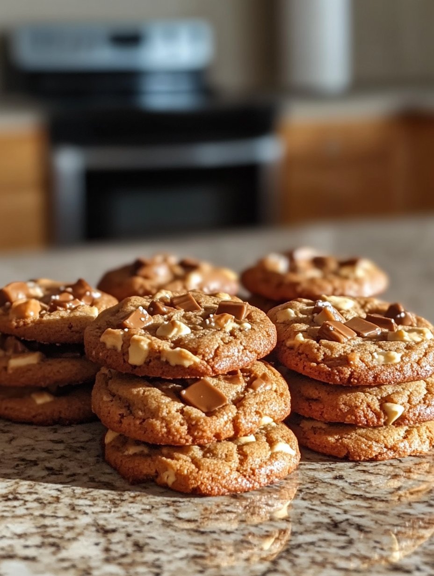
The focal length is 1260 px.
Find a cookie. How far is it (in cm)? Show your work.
Pixel: (191, 405)
Edge pixels: (94, 408), (289, 401)
Size in the image = sqrt((289 - 94)**2 + (408 - 401)**2) = 195 px
Actual size ~ 8.3 cm
Distance = focal length * actual size / size in the image = 1260 * 8.3 / 195 = 53.6 cm
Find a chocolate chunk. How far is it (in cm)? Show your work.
Pixel: (204, 396)
Edge pixels: (181, 390), (227, 402)
Size in the image = sqrt((227 - 181)**2 + (402 - 390)**2) = 48 px
Actual size ~ 2.0 cm
Distance = focal length * actual size / size in the image = 1260 * 2.0 / 48 = 52.5 cm
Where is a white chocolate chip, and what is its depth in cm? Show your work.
Pixel: (410, 334)
Edge pixels: (387, 335), (432, 334)
Size in the image = sqrt((432 - 387)**2 + (335 - 334)**2) = 45 px
Actual size ~ 2.0 cm
Distance = focal length * actual size / size in the image = 1260 * 2.0 / 45 = 56.0 cm
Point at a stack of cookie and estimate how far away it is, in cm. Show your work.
Pixel: (190, 394)
Edge pixels: (114, 307), (270, 482)
Size in the image = sqrt((270 - 114)**2 + (482 - 307)**2) = 234 px
Actual size ~ 10.0 cm
Distance = focal length * actual size / size in the image = 1260 * 10.0 / 234 = 53.8 cm
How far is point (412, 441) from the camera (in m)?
0.57
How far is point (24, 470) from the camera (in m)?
0.56
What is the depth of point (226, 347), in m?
0.53
